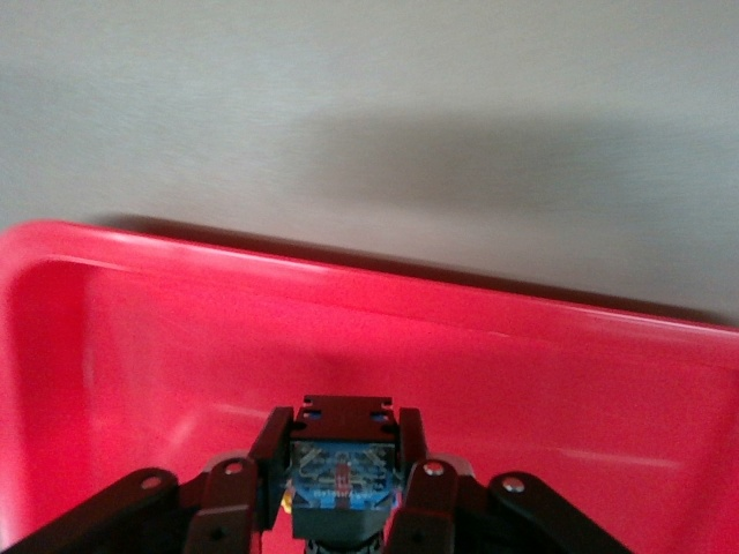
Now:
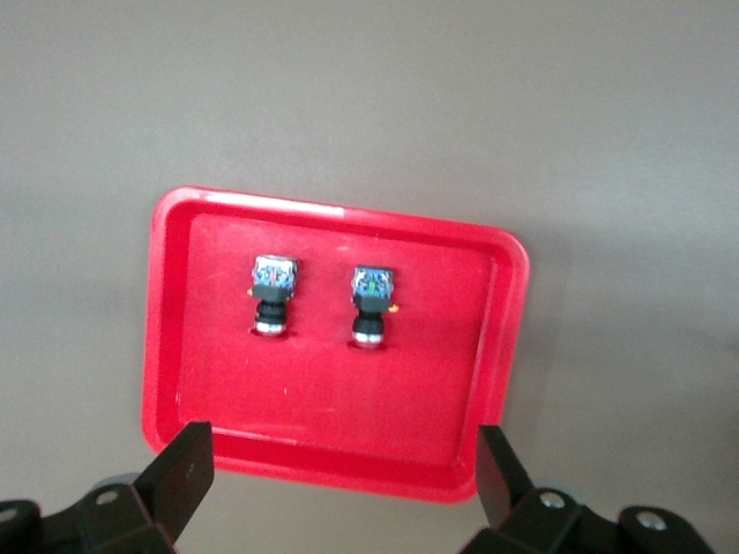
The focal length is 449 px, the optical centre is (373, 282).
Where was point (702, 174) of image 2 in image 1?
out of view
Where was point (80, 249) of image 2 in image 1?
out of view
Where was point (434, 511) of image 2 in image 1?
out of view
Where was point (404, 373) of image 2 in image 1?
out of view
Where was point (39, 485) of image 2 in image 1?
out of view
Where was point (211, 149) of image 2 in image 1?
[119, 121]
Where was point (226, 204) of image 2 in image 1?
[154, 265]
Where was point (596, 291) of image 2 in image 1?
out of view
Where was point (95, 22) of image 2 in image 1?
out of view
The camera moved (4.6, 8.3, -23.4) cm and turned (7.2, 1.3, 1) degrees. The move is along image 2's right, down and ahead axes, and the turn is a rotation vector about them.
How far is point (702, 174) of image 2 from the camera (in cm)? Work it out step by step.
Match in image 1: out of view, so can't triangulate
Depth by eye ~ 39.7 cm
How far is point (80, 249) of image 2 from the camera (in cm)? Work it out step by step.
Match in image 1: out of view, so can't triangulate
Depth by eye ~ 42.7 cm
